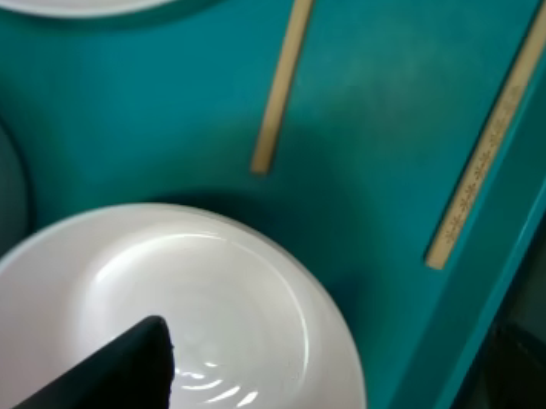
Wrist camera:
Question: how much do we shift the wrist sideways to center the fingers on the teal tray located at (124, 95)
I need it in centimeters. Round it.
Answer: The side-to-side move that centers the gripper on the teal tray is 8 centimeters left.

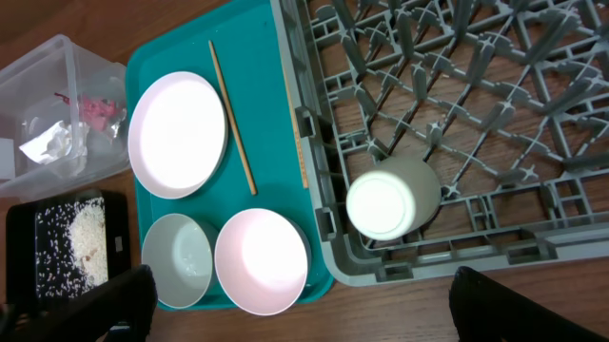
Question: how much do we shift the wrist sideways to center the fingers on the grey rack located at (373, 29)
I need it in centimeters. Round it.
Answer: The side-to-side move that centers the gripper on the grey rack is 8 centimeters right.

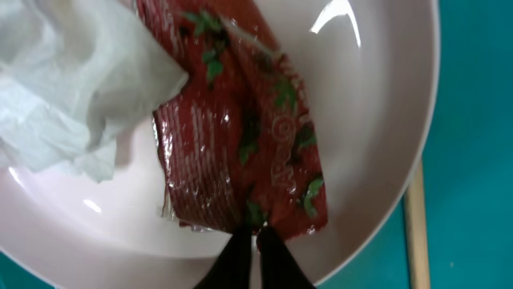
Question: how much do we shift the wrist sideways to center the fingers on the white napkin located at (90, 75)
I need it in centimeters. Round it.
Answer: The side-to-side move that centers the gripper on the white napkin is 5 centimeters left.

